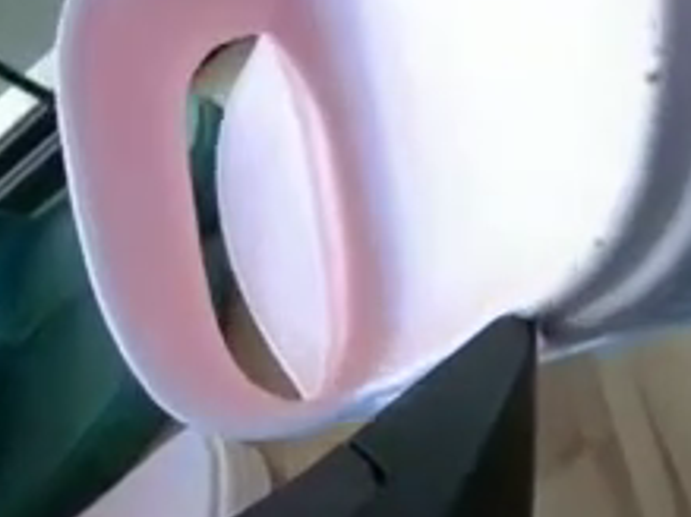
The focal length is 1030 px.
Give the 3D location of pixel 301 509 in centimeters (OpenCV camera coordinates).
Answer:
(-0.2, 1.6, 6.8)

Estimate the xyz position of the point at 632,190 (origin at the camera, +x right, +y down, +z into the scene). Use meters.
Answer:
(0.028, -0.006, 0.096)

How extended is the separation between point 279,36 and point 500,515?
14.3cm

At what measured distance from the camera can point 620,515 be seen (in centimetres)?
26.6

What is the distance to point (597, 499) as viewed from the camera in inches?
10.79

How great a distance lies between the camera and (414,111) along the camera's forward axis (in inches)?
6.49

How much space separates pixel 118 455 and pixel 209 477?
0.074 m

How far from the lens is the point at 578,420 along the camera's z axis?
0.291 meters

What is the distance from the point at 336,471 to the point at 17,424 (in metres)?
0.429

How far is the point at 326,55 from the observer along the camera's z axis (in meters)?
0.195

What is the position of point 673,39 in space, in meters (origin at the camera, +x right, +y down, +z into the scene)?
(0.029, -0.019, 0.087)

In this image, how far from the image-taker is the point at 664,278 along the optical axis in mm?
100

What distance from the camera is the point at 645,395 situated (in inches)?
10.92

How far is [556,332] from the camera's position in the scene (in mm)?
112

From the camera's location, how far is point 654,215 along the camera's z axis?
0.315ft

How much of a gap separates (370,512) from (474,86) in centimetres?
8.7

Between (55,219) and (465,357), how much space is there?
19.11 inches
